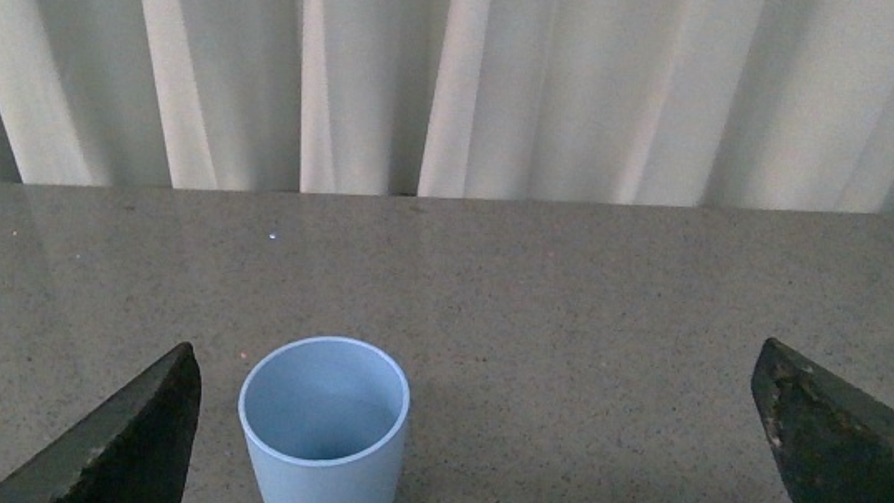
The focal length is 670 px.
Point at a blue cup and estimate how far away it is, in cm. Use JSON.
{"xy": [325, 402], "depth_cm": 35.3}
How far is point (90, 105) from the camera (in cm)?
64.0
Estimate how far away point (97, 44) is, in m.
0.614
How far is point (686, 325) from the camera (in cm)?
51.9
